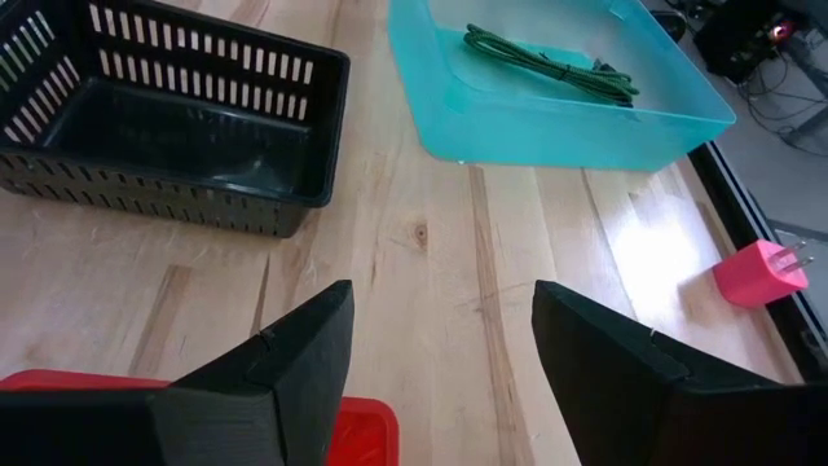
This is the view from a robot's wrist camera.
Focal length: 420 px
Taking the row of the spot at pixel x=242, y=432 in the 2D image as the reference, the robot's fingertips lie above it.
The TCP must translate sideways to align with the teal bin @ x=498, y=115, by 4.5 cm to the right.
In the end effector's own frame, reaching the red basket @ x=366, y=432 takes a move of 2.6 cm to the left, 5.9 cm down and 1.4 cm forward.
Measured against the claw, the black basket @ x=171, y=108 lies left.
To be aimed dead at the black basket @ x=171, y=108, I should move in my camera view up.
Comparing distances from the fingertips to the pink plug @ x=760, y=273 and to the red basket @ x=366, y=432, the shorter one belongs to the red basket.
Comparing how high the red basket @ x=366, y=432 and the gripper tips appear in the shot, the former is lower.
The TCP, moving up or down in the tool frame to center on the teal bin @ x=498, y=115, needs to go 3.0 cm up.
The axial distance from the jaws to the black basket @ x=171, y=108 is 16.3 cm.
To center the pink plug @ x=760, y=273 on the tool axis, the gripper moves 23.1 cm to the right and 7.3 cm down.
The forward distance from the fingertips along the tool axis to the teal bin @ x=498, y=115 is 17.9 cm.
